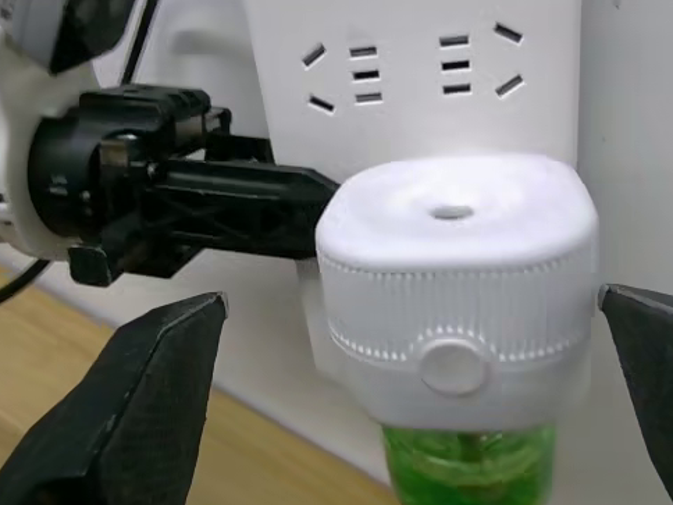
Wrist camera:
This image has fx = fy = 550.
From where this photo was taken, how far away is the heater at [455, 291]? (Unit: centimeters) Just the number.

9.4

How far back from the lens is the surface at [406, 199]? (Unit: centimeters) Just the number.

11.9

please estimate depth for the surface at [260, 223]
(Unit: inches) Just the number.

6.1

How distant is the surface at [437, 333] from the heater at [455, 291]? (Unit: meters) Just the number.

0.009

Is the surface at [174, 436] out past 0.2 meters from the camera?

No.

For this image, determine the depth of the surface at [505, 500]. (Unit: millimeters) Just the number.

126

